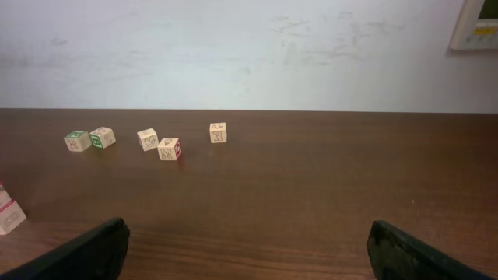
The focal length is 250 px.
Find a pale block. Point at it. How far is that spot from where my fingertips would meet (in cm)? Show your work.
Where the fingertips would meet: pixel (246, 231), depth ≈ 9.5 cm
Pale block: pixel (148, 135), depth ≈ 47.3 cm
Ahead = object depth - fingertip depth = 47.3 - 9.5 = 37.8 cm
Right of the fingertips ≈ -18.5 cm
Down from the fingertips ≈ -4.1 cm
Straight-line distance = √(ahead² + right² + down²) = √(37.8² + (-18.5)² + (-4.1)²) = 42.3 cm
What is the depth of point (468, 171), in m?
0.390
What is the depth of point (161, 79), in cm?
62.3
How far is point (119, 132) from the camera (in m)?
0.554
